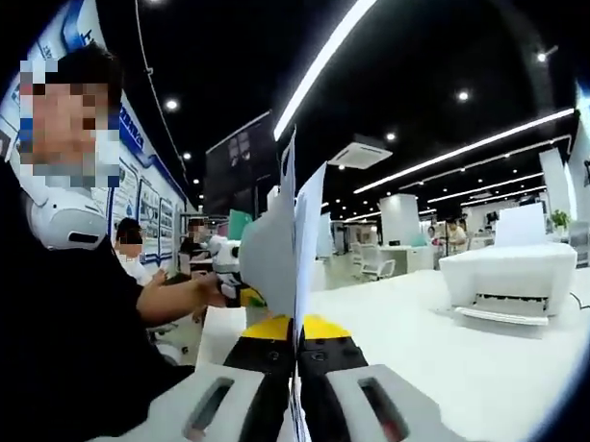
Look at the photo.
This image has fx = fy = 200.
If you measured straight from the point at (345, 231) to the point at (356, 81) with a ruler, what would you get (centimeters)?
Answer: 396.6 centimeters
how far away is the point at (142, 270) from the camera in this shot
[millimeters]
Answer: 1176 millimeters
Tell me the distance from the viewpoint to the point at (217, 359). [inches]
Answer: 11.3 inches
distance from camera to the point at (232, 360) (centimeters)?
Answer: 6.2 centimeters
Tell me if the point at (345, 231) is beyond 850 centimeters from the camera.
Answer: No
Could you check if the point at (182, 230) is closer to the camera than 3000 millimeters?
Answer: No
